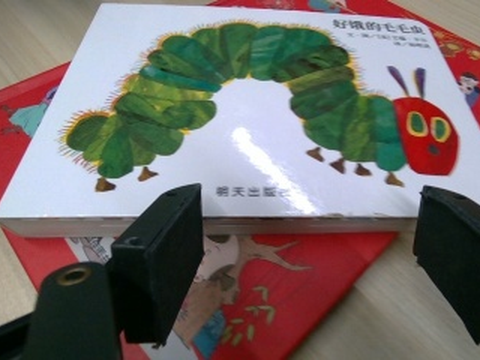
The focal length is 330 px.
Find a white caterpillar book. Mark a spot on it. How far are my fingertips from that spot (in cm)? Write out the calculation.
Where the fingertips would meet: pixel (302, 198), depth ~ 11.2 cm
White caterpillar book: pixel (296, 108), depth ~ 13.8 cm
Ahead = object depth - fingertip depth = 13.8 - 11.2 = 2.6 cm
Right of the fingertips ~ -0.1 cm
Down from the fingertips ~ -3.7 cm
Distance = sqrt(ahead**2 + right**2 + down**2) = sqrt(2.6**2 + (-0.1)**2 + (-3.7)**2) = 4.5 cm
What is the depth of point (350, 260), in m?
0.12
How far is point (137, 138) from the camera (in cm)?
12.2
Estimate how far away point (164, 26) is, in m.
0.16
